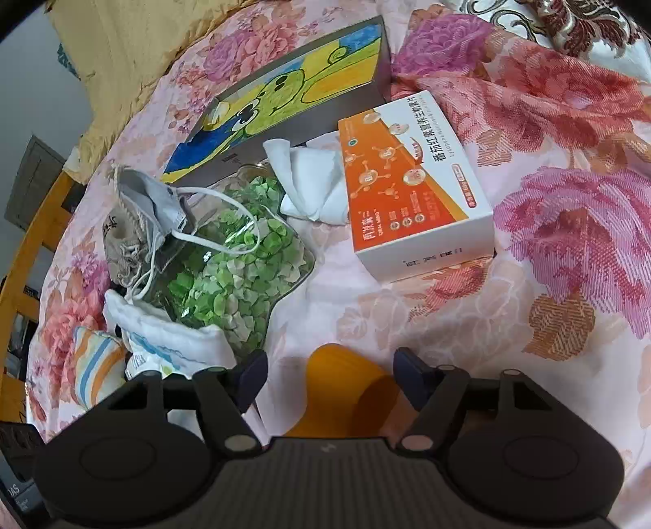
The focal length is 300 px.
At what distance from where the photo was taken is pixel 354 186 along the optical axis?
0.18 m

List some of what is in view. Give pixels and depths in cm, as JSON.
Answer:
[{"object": "orange-and-white box", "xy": [414, 183], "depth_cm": 15.7}, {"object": "floral sheet", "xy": [529, 325], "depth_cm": 11.7}, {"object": "picture book", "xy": [284, 94], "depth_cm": 38.2}, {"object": "white folded cloth", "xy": [313, 183], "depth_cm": 23.2}, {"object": "grey face mask", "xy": [159, 200], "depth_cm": 17.5}]

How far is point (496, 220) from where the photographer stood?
15.3 cm

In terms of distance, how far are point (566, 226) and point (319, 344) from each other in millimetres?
153

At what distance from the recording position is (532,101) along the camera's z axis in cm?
13.1

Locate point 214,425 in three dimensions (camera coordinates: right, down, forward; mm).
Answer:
(-27, 33, 61)

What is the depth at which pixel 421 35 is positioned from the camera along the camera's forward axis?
23.9 cm

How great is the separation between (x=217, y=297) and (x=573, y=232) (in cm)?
21.2

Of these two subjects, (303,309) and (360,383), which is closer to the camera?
(360,383)

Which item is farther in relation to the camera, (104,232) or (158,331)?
(104,232)

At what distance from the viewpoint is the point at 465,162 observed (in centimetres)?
14.6

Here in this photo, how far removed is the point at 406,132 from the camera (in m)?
0.18

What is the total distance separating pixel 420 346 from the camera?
0.490 feet

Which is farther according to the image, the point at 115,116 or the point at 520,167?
the point at 115,116

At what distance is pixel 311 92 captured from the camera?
0.34 metres

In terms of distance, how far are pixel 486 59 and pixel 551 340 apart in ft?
0.74

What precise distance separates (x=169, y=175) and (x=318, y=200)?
0.31 meters

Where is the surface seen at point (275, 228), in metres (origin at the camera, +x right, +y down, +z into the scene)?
(-0.037, -0.037, 0.202)
